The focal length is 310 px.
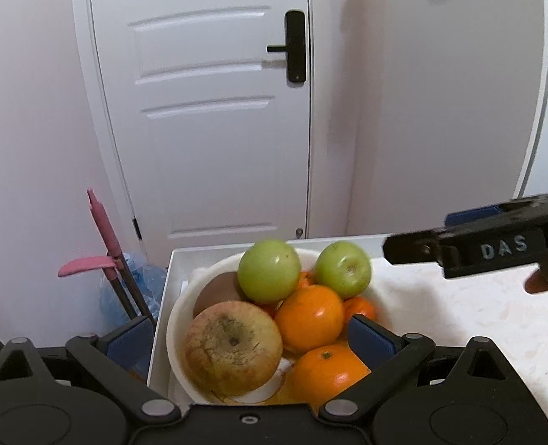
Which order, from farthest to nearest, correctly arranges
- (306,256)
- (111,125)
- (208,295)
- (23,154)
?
(111,125) → (23,154) → (306,256) → (208,295)

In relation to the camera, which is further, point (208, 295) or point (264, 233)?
point (264, 233)

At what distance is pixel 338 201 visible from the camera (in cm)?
136.2

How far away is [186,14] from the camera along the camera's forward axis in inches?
33.89

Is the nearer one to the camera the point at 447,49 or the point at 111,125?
the point at 447,49

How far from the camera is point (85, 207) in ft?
3.061

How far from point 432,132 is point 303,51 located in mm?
552

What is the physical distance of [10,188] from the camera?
0.533 m

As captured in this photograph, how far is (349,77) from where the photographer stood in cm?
105.2

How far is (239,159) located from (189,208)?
301mm

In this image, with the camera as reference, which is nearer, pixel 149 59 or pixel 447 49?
pixel 447 49

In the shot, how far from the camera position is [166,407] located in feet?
0.184

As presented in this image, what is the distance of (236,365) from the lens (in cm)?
19.1

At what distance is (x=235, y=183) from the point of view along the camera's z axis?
1.248 m

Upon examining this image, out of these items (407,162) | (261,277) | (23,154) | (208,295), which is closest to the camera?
(261,277)

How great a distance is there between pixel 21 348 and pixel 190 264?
26.2 cm

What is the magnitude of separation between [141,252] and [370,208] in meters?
1.022

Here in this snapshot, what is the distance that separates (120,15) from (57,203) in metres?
0.687

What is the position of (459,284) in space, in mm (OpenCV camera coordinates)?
(233, 72, 331)

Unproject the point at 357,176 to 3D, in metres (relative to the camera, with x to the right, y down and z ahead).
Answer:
(0.343, -0.193, 1.240)

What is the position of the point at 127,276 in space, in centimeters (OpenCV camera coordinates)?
(-24.1, 8.7, 46.8)

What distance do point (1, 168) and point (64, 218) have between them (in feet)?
1.041

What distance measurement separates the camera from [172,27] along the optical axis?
2.879 ft
